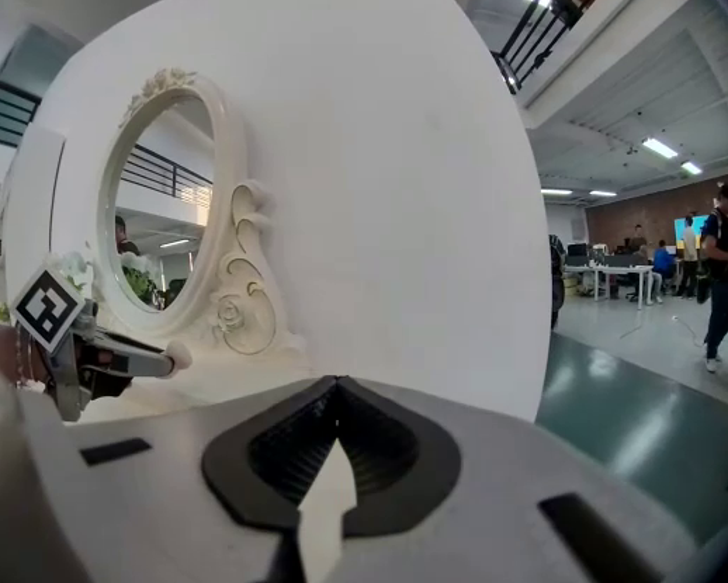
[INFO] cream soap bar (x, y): Can't see any cream soap bar
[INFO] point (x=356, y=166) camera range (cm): 35.8
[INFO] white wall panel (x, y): (x=418, y=201)
